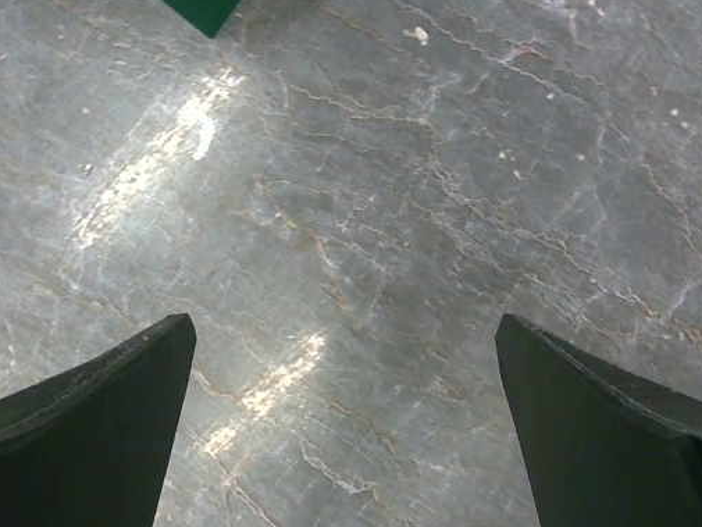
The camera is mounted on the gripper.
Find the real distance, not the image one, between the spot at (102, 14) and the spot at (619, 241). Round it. approximately 26cm
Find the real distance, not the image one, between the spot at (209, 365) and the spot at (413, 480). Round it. approximately 12cm
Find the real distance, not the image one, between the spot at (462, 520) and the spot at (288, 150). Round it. approximately 20cm
